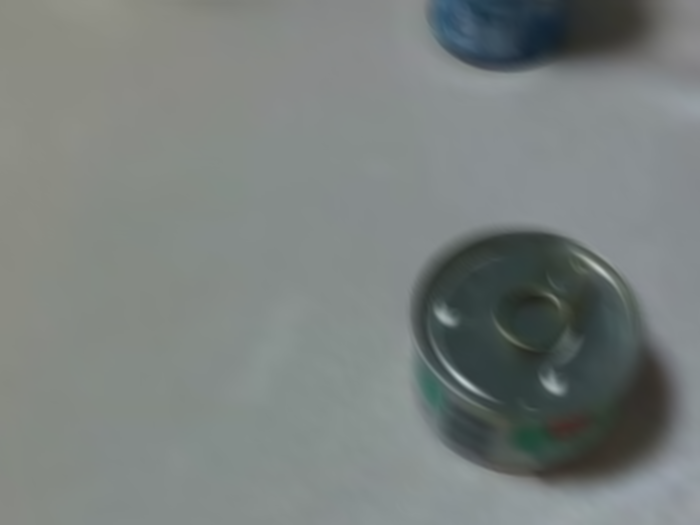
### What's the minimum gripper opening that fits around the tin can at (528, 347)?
6.8 cm

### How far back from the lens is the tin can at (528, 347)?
33.1 cm

